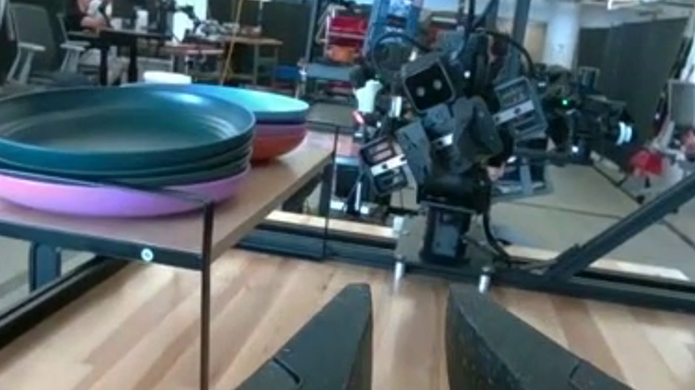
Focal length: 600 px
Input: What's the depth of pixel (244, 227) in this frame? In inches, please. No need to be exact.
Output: I'd say 17 in.
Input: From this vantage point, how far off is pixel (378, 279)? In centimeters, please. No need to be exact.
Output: It's about 74 cm away.
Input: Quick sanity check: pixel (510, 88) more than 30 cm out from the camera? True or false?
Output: True.
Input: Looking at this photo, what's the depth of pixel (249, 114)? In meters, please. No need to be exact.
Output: Maybe 0.50 m.
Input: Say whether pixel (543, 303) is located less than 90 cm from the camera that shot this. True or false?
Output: True.
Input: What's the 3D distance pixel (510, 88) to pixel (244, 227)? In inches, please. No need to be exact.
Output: Close to 12 in.
